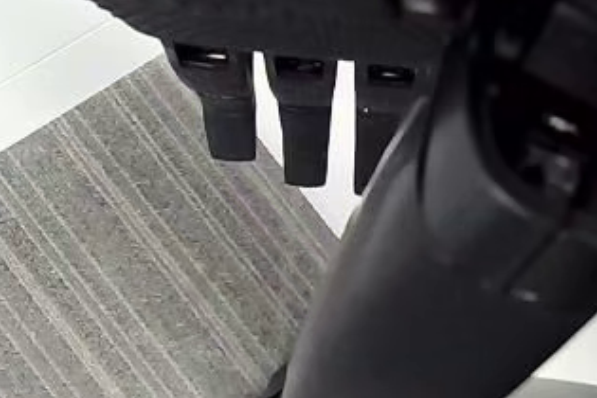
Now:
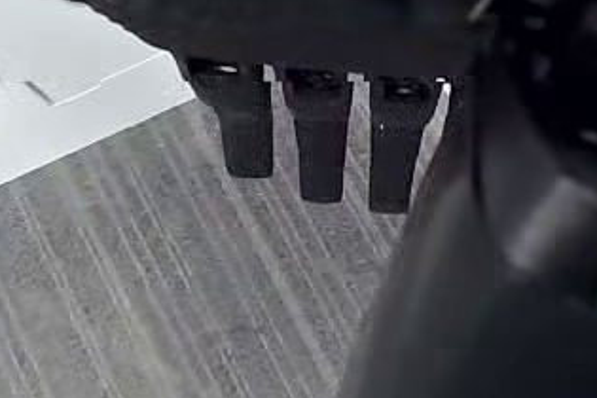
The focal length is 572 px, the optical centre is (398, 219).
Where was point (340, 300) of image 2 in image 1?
[164, 369]
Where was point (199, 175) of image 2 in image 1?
out of view
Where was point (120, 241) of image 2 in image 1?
out of view
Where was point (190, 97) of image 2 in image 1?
out of view
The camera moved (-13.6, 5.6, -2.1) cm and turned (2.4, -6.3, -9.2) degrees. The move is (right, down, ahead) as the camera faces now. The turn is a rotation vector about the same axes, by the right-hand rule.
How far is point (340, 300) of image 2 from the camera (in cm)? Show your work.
In image 1: (164, 369)
Lens distortion: small
With the camera's turn undone = (164, 369) rotated by (-2.4, 6.3, 9.2) degrees = (210, 355)
Shift in x = 210 - 340 = -130 px
Pixels from centre = 210 - 398 = -188 px
Depth = (focal length × move right - pixels from centre × move ahead) / shift = (572 × (-13.6) - (-188) × (-2.1)) / (-130) = (-7779.2 - 394.8) / (-130) = -8174 / (-130) = 62.9 cm
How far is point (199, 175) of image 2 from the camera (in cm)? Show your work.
In image 1: out of view, so can't triangulate
Estimated depth ≈ 65.8 cm
